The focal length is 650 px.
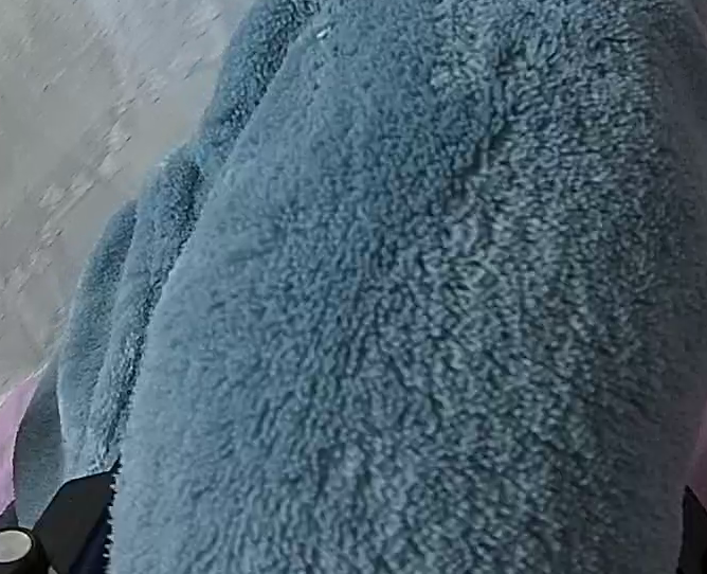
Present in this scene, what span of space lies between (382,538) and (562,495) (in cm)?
2.0

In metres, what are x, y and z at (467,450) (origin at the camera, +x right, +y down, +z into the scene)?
(0.012, 0.017, 0.066)

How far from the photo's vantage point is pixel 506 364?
6.9 centimetres

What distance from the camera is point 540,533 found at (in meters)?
0.06

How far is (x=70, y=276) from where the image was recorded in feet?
3.24

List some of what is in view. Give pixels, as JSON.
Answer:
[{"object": "blue fleece garment", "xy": [428, 323]}]

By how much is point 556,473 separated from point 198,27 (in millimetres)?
765

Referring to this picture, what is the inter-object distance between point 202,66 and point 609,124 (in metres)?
0.75

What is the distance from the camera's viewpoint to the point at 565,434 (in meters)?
0.07

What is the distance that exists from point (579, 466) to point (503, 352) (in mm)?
15

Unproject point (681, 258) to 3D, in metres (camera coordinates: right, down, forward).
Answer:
(0.043, -0.003, 0.078)

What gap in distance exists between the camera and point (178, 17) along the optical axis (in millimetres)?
722

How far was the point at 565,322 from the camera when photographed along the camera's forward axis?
0.07 meters

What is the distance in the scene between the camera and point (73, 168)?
0.89m

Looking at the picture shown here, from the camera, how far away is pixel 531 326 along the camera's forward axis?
0.07 meters
